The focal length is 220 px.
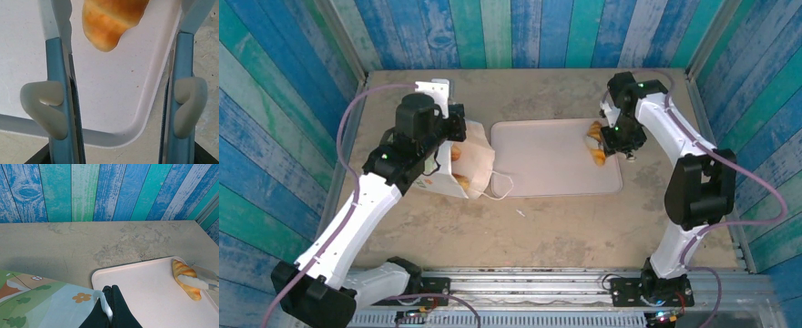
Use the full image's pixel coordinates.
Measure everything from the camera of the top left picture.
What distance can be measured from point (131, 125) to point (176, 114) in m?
0.145

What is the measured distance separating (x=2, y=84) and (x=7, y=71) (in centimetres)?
1.4

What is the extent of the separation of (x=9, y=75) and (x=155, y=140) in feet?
0.499

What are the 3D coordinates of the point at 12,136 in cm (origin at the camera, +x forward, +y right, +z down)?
(22.8, -9.8, 5.4)

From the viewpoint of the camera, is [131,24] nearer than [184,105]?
No

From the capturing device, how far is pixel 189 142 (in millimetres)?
72

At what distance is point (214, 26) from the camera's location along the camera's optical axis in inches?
6.91

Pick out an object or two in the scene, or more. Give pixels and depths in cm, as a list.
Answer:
- croissant (118, 2): 13.3 cm

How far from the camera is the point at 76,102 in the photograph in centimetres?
8.4

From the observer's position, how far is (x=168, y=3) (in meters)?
0.167

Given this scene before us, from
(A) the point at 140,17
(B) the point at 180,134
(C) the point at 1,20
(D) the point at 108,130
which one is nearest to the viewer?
(B) the point at 180,134

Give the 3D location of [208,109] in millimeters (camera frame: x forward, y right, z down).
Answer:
(209, 95, 26)

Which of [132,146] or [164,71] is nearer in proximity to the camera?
[164,71]

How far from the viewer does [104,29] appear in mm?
151

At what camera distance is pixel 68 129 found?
7.7cm

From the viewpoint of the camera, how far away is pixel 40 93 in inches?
3.06

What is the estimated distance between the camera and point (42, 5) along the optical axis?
8.7cm

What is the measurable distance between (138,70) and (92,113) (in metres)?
0.061
